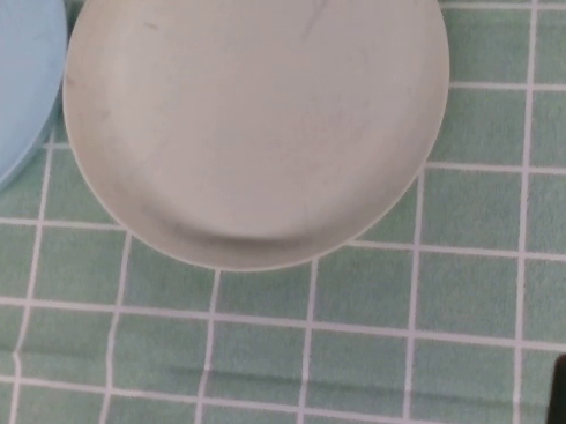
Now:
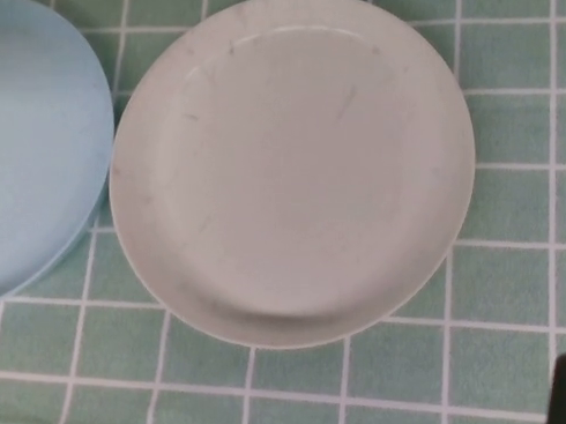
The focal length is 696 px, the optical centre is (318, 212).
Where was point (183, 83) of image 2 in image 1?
out of view
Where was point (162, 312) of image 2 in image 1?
[123, 233]
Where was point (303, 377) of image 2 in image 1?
[268, 300]
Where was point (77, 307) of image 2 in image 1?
[34, 227]
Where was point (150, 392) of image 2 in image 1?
[111, 315]
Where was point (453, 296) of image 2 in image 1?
[423, 220]
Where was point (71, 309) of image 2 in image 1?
[27, 229]
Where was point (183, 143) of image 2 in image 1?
[142, 56]
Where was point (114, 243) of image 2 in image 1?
[70, 160]
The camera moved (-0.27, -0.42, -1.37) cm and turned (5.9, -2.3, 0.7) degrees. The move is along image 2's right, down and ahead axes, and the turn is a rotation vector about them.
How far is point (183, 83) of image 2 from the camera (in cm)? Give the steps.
Match in image 1: out of view, so can't triangulate
Estimated depth ≈ 39.9 cm
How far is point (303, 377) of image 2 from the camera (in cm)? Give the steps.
Match in image 1: (268, 300)
Lens distortion: small
With the camera's turn undone = (268, 300) rotated by (-5.9, 2.3, -0.7) degrees = (297, 374)
Disparity in x = 297 - 303 = -6 px, too small to triangulate
Estimated depth ≈ 35.5 cm
